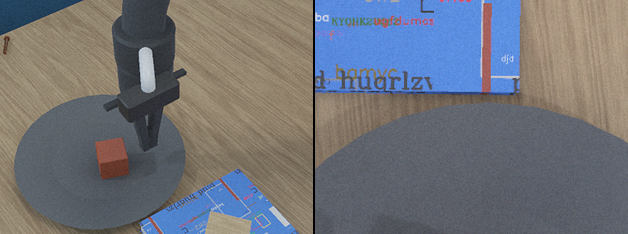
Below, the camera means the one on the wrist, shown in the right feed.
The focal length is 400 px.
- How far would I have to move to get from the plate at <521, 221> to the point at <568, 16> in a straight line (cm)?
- approximately 10.2 cm
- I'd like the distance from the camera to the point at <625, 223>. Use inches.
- approximately 7.4 in
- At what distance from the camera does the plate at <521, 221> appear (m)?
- approximately 0.195 m
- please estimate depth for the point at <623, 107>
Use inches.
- approximately 7.9 in
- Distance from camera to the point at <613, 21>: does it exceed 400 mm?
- no
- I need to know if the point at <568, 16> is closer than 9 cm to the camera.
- no
